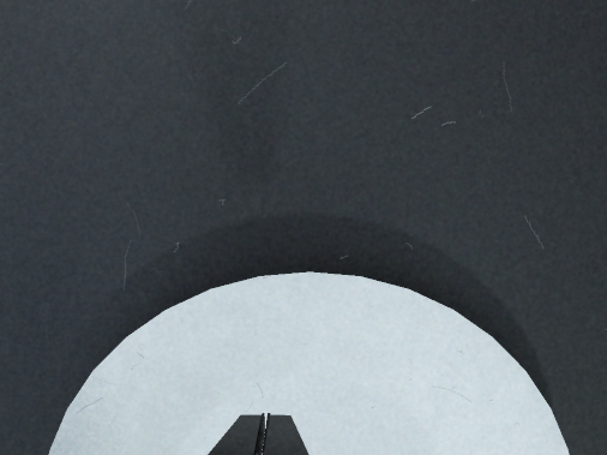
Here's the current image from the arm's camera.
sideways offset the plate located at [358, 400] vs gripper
0.030 m to the right
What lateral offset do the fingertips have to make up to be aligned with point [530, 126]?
0.090 m to the right
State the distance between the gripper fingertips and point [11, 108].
0.143 m
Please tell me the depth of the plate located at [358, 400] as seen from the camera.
0.231 m
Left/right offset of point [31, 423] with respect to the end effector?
0.095 m to the left
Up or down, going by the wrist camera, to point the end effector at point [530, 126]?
up
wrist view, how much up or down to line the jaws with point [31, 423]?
0.033 m down
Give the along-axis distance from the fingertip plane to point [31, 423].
0.067 m
